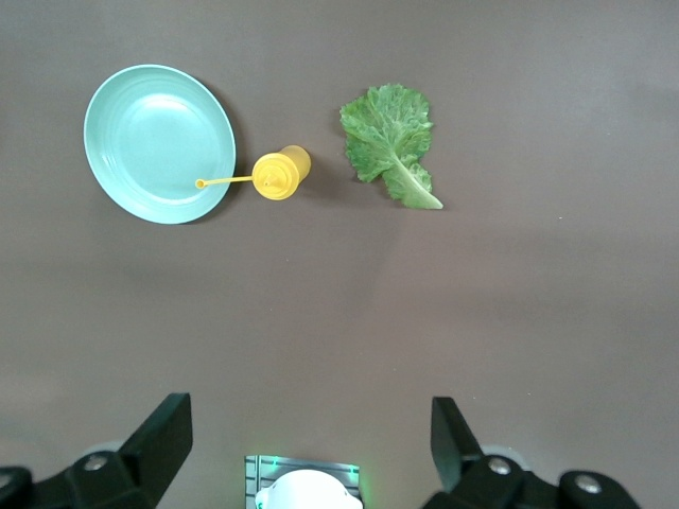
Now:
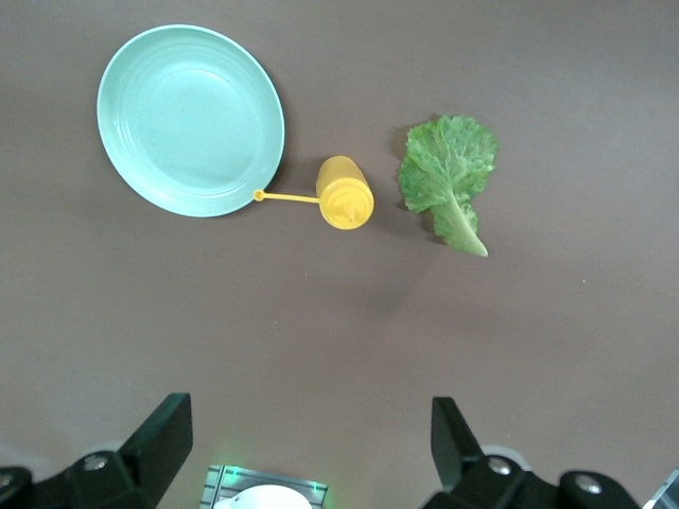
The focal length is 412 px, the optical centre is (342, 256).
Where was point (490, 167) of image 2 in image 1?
[427, 124]
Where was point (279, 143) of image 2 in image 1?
[231, 145]
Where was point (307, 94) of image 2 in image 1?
[249, 99]
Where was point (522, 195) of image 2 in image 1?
[469, 145]
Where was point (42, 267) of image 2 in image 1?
[75, 292]
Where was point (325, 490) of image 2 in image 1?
[358, 472]
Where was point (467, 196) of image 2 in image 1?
[413, 157]
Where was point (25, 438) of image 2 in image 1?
[90, 446]
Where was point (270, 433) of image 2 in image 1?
[291, 418]
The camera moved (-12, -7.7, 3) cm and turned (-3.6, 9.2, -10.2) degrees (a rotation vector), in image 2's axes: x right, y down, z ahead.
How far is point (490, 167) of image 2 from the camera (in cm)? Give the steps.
Match in image 1: (427, 124)
Lens distortion: small
Without the rotation = (427, 124) rotated by (3.6, -9.2, 10.2) degrees = (385, 110)
Parallax in x = 385 − 490 = -105 px
Pixels from centre = 385 − 342 = 43 px
Depth = (focal length × move right − pixels from centre × move ahead) ÷ parallax = (412 × (-12) − 43 × 3) ÷ (-105) = (-4944 − 129) ÷ (-105) = -5073 ÷ (-105) = 48.3 cm
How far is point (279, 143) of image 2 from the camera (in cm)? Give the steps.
Match in image 1: (231, 145)
Lens distortion: small
Without the rotation = (231, 145) rotated by (3.6, -9.2, 10.2) degrees = (179, 84)
Parallax in x = 179 − 279 = -100 px
Pixels from centre = 179 − 342 = -163 px
Depth = (focal length × move right − pixels from centre × move ahead) ÷ parallax = (412 × (-12) − (-163) × 3) ÷ (-100) = (-4944 − (-489)) ÷ (-100) = -4455 ÷ (-100) = 44.5 cm
